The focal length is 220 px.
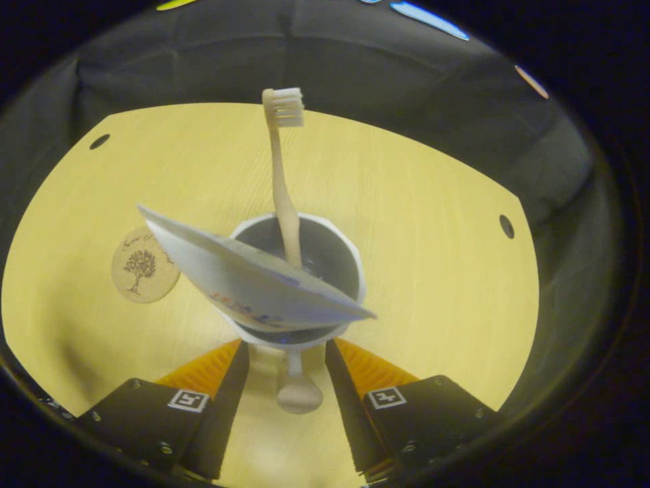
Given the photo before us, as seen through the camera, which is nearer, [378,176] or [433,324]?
[433,324]

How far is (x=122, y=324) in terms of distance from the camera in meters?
0.129

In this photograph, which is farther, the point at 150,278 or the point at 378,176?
the point at 378,176

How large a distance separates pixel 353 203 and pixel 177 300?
0.222 m

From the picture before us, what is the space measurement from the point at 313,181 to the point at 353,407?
9.71 inches

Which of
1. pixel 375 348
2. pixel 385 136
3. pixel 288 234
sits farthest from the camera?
pixel 385 136

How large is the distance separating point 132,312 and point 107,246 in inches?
3.87

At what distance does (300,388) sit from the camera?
7.6cm

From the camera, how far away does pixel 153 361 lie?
0.125m

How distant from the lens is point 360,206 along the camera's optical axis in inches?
9.81

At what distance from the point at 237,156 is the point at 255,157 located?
2.4 cm

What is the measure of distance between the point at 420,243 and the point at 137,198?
35.6 cm

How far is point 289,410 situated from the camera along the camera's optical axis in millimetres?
69

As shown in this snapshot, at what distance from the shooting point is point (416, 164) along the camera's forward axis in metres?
0.316

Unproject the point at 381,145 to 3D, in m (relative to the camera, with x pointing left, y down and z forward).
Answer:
(-0.100, -0.183, 0.316)

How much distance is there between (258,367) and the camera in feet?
0.507

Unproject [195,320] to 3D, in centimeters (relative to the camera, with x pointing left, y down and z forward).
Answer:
(11.4, 7.8, 15.7)

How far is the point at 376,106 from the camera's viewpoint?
0.357m

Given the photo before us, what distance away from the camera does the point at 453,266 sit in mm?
245

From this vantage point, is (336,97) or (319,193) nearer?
(319,193)

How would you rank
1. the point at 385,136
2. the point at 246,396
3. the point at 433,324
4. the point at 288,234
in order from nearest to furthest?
the point at 288,234 → the point at 246,396 → the point at 433,324 → the point at 385,136

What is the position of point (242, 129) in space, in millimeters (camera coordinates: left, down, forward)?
(117, -201, 268)

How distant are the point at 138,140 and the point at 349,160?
355mm
